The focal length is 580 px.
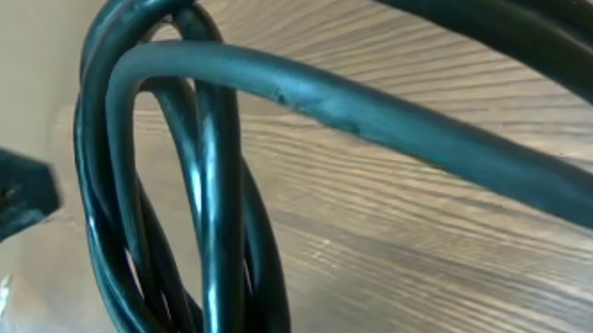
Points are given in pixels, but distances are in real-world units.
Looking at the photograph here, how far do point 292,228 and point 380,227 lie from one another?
82 millimetres

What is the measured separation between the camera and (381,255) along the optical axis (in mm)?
351

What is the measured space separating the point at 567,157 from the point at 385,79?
0.460 ft

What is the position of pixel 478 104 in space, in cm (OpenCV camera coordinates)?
(10.1, -3.5, 33.0)

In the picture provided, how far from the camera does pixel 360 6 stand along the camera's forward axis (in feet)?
1.420

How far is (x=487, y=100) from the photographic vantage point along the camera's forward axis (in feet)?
1.073

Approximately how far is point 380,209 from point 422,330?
0.081m

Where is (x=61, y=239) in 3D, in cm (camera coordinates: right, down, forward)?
(-32.8, 10.2, 78.6)

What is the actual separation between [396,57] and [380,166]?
0.075m

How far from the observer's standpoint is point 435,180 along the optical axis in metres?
0.337

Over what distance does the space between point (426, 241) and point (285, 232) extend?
0.124 meters

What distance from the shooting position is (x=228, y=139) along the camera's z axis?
77 millimetres

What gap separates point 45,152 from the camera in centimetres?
94.6

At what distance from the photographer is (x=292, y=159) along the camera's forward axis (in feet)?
1.450

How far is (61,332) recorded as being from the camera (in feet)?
2.288

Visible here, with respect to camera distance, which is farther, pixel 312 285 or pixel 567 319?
pixel 312 285

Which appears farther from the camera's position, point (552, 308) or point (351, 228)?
point (351, 228)

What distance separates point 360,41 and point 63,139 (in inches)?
24.62

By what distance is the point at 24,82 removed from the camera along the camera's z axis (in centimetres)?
91.7

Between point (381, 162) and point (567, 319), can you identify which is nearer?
point (567, 319)

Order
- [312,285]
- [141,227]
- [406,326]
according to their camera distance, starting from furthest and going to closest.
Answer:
[312,285], [406,326], [141,227]

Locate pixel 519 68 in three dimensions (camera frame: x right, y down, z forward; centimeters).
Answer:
(11.9, -5.2, 31.7)

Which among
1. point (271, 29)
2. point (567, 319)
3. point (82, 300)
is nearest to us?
point (567, 319)
